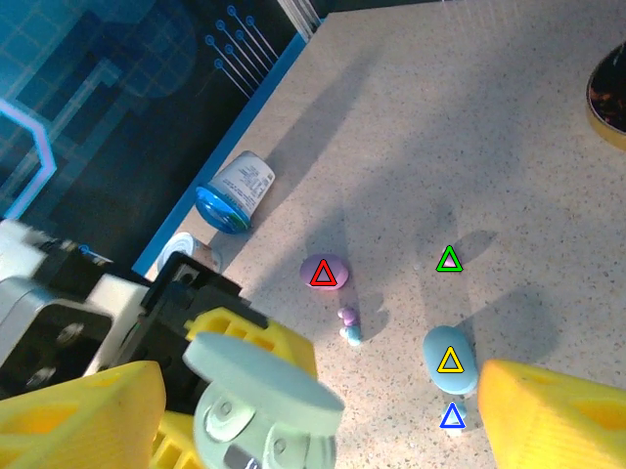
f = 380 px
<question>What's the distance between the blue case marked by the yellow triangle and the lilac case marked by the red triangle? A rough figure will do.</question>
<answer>about 0.17 m</answer>
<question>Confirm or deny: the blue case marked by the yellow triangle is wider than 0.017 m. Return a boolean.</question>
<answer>true</answer>
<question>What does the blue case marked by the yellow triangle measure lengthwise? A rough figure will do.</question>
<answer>about 0.06 m</answer>
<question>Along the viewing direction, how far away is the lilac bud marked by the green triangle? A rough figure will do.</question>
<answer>about 0.39 m</answer>
